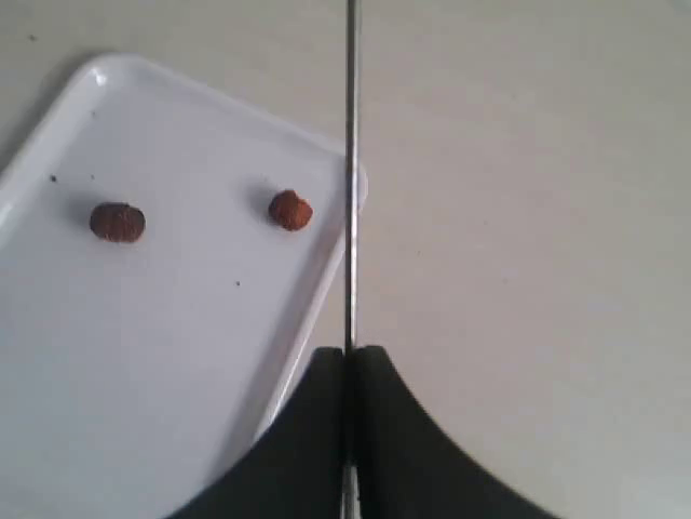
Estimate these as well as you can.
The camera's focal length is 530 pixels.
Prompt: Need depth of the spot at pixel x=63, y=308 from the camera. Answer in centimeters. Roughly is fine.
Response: 29cm

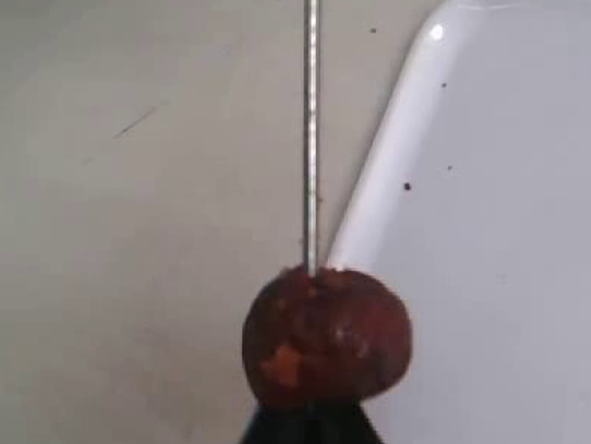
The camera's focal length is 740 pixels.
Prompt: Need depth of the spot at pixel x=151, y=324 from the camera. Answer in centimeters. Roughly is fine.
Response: 41cm

